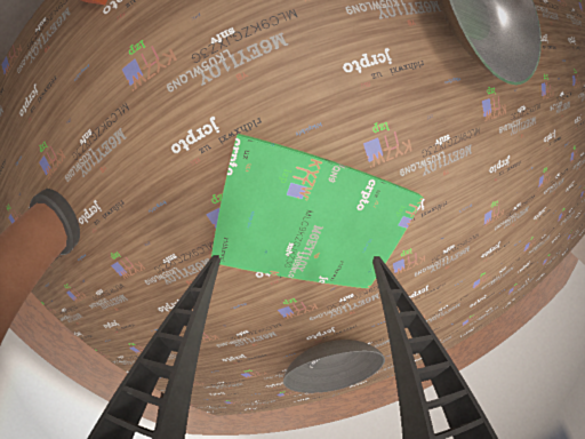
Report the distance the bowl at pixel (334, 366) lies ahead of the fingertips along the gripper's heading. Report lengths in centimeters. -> 6 cm
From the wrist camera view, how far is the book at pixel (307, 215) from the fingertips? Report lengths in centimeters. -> 9 cm
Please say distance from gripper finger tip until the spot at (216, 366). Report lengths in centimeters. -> 40 cm
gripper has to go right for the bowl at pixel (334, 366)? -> yes
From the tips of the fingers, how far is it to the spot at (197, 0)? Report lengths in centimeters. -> 22 cm
